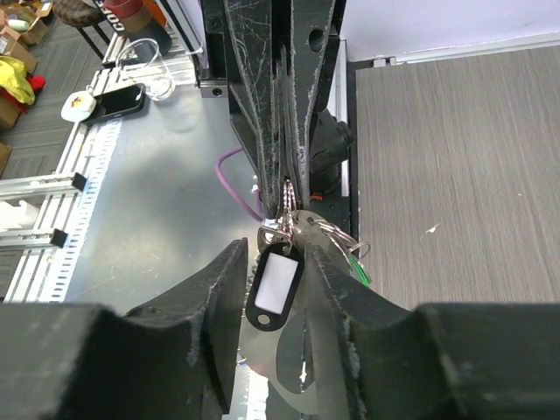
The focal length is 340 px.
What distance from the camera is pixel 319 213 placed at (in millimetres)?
510

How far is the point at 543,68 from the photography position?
0.532m

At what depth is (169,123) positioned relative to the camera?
2.221ft

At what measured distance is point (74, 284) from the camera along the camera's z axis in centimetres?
56.6

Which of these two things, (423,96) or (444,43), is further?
(444,43)

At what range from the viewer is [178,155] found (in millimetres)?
635

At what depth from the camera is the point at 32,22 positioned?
243.2cm

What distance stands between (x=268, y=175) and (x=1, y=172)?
2415mm

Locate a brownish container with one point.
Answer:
(122, 10)

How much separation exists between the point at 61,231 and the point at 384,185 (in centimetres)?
55.6

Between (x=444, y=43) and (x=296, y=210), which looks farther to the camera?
(x=444, y=43)

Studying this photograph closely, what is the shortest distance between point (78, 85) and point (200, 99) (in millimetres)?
1915

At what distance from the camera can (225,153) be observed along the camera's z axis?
610 millimetres

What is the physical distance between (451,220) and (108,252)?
539mm

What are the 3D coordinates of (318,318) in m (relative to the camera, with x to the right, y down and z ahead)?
(0.011, 0.032, 0.102)

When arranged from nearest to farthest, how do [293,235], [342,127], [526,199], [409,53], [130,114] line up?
1. [293,235]
2. [342,127]
3. [526,199]
4. [409,53]
5. [130,114]

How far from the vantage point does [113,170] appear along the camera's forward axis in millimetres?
659

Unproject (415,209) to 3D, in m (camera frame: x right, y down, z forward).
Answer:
(0.190, 0.000, 0.486)
